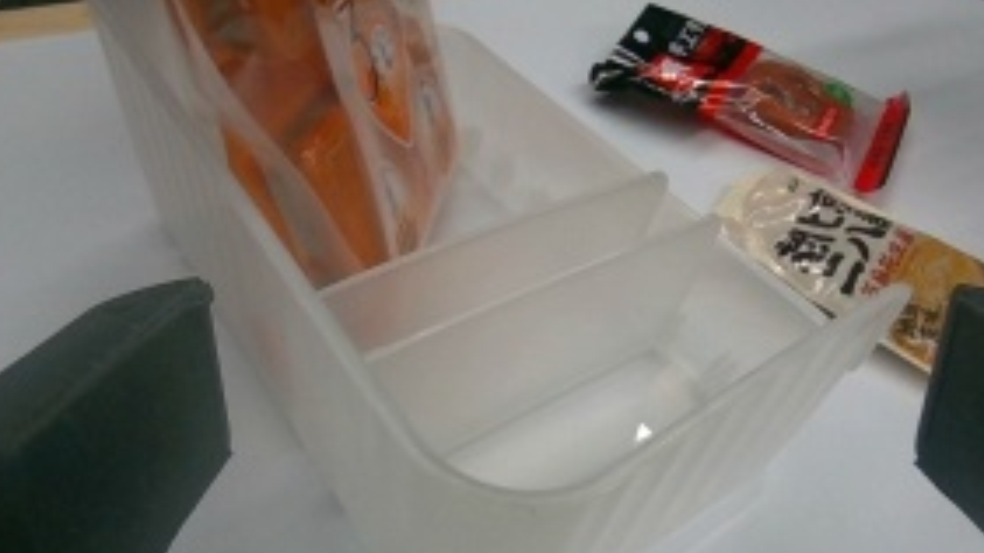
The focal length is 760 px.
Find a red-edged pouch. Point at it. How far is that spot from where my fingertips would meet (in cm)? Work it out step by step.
Where the fingertips would meet: pixel (589, 349), depth ≈ 11.2 cm
Red-edged pouch: pixel (772, 99), depth ≈ 37.7 cm
Ahead = object depth - fingertip depth = 37.7 - 11.2 = 26.5 cm
Right of the fingertips ≈ 11.5 cm
Down from the fingertips ≈ -12.0 cm
Total distance = √(ahead² + right² + down²) = √(26.5² + 11.5² + (-12.0)²) = 31.3 cm
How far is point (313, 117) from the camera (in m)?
0.185
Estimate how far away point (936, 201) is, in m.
0.376
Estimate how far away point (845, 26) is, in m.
0.515
